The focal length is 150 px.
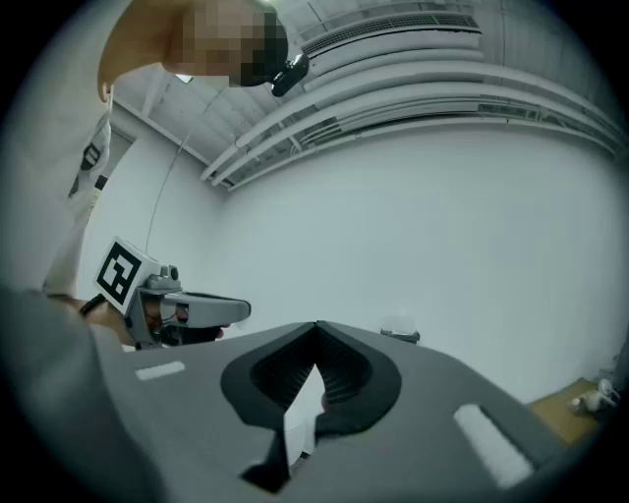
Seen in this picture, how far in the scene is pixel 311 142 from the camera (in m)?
1.25

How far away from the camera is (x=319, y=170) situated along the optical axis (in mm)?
1218

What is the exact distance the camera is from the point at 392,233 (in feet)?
2.48

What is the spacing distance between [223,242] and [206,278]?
0.53 m

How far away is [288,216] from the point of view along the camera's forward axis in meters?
1.21

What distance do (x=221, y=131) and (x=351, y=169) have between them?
1.59 m

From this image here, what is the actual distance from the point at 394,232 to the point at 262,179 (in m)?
1.63

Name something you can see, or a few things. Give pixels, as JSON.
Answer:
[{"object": "holder", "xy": [406, 338]}]

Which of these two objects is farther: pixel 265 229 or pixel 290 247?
pixel 265 229

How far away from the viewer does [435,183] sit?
0.70 meters

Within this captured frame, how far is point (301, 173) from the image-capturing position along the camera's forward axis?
133.3cm

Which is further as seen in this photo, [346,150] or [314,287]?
[346,150]

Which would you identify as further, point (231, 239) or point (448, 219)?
point (231, 239)

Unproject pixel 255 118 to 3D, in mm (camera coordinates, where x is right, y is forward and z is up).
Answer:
(-632, 1179, 1371)

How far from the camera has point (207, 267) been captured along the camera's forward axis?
1.71m

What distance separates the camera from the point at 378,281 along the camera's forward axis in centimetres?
71.2

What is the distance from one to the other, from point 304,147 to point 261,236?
0.95m

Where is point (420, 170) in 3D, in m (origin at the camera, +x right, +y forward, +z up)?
(0.675, 0.777, 0.515)
